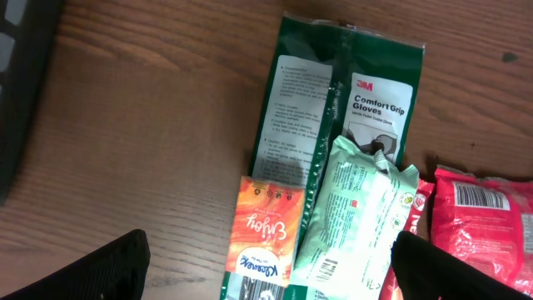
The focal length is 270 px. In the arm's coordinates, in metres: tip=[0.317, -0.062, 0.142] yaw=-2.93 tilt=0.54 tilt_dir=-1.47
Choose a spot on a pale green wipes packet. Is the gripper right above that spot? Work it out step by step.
Pale green wipes packet: pixel (369, 191)
Going straight down, the gripper lands at: (257, 207)
Offset right in the image ≈ 0.089 m
Offset up in the image ≈ 0.013 m
Image right, in the arm's axes = (cos(yaw), sin(yaw)) = (cos(-2.93), sin(-2.93)) = (-0.978, -0.210)
Image up, in the arm's axes = (-sin(yaw), cos(yaw)) = (0.210, -0.978)
Move = offset right × image right + offset up × image up = 0.089 × (-0.978, -0.210) + 0.013 × (0.210, -0.978) = (-0.084, -0.031) m
Target = tip + move = (0.317, -0.062) + (-0.084, -0.031) = (0.233, -0.093) m
Length of the move = √((-0.084)² + (-0.031)²) = 0.090 m
Lined up (within 0.02 m)? 0.090 ≥ 0.02, so no
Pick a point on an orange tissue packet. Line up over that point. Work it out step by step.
Orange tissue packet: pixel (269, 208)
Going straight down, the gripper lands at: (257, 207)
Offset right in the image ≈ 0.009 m
Offset up in the image ≈ -0.001 m
Image right, in the arm's axes = (cos(yaw), sin(yaw)) = (cos(-2.93), sin(-2.93)) = (-0.978, -0.210)
Image up, in the arm's axes = (-sin(yaw), cos(yaw)) = (0.210, -0.978)
Move = offset right × image right + offset up × image up = 0.009 × (-0.978, -0.210) + (-0.001) × (0.210, -0.978) = (-0.009, -0.001) m
Target = tip + move = (0.317, -0.062) + (-0.009, -0.001) = (0.308, -0.063) m
Length of the move = √((-0.009)² + (-0.001)²) = 0.009 m
Already lined up (within 0.02 m)? 0.009 < 0.02, so yes
